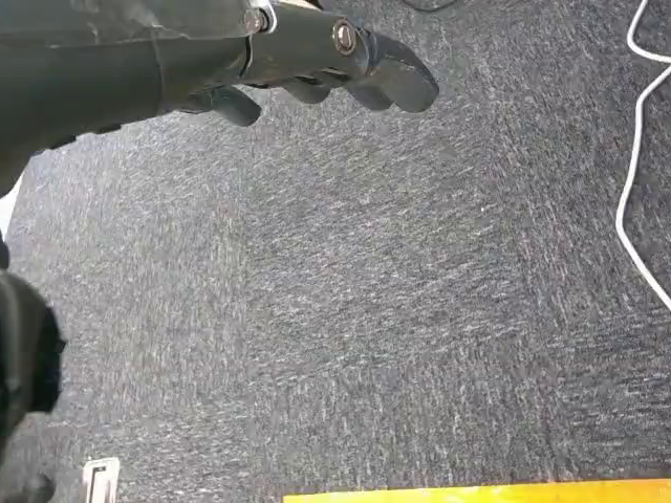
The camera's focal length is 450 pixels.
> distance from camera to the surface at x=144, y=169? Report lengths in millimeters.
It's 1100 mm away.
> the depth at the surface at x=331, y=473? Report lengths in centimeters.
It's about 60.5 cm away.
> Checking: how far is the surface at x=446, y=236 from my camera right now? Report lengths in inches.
Approximately 23.7 in.
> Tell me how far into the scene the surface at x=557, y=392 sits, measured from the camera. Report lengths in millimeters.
Roughly 477 mm from the viewpoint.
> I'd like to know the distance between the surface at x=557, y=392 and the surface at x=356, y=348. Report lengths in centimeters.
Around 25.9 cm.
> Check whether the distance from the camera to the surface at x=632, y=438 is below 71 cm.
Yep.
